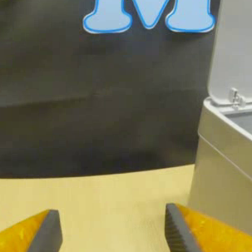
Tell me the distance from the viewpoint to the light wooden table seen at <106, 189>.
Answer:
52.9 centimeters
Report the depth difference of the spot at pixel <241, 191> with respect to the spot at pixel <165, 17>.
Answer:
-24.4 centimeters
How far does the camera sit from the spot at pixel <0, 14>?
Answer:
44.5 centimeters
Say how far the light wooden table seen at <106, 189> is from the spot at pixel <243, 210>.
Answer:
30.6 centimeters
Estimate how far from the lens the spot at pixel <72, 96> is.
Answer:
57.0 centimeters
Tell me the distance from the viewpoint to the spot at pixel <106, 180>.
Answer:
55.5 centimeters
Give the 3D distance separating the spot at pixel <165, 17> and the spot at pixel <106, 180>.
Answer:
42.0 centimeters
